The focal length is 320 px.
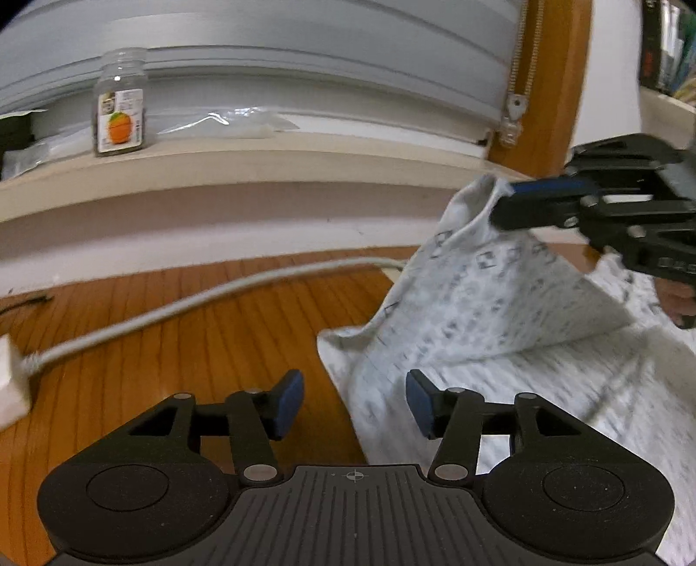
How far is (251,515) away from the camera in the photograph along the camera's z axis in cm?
4.4

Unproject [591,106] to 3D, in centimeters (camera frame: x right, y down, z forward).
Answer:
(42.9, -33.6, 39.1)

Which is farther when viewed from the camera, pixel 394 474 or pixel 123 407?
pixel 123 407

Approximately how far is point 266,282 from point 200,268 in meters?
0.07

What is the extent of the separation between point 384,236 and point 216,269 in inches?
7.61

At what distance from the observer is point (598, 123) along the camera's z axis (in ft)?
1.39

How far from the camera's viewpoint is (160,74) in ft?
0.71

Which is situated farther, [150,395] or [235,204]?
[235,204]

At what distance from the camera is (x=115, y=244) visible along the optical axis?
235 mm

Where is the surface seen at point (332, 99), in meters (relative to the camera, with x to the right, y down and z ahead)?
(-0.025, -0.223, 0.329)

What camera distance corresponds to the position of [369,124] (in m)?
0.37

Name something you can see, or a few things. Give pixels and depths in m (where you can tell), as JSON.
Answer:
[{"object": "grey cable", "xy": [183, 305]}, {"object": "wooden table", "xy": [196, 340], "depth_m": 0.203}, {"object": "ledge", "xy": [261, 161], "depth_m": 0.219}, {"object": "small jar", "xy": [120, 105], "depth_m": 0.158}]

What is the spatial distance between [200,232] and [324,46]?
236mm

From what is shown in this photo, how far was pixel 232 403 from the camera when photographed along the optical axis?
0.09 meters

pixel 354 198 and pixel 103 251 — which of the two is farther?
pixel 354 198

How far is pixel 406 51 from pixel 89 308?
1.418 ft

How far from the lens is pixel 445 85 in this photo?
35.9 centimetres

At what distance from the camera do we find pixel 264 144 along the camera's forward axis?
23.4 cm
